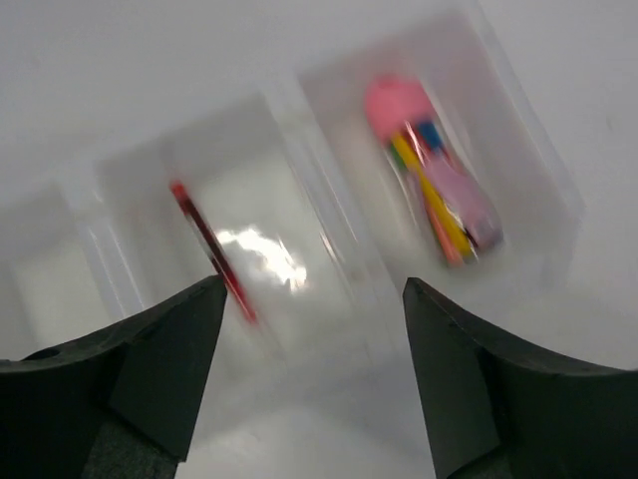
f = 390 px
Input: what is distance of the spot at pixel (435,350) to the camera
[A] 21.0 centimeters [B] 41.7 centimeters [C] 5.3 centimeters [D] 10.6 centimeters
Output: D
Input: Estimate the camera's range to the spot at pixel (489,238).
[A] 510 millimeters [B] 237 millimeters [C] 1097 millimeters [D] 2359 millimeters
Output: B
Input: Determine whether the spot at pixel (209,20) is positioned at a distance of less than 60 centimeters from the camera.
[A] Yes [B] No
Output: A
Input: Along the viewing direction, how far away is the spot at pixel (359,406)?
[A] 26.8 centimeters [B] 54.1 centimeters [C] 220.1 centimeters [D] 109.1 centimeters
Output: A
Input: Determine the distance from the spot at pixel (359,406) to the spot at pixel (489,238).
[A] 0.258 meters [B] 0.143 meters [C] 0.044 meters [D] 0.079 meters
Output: B
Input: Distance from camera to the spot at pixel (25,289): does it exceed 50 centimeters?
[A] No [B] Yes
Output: A
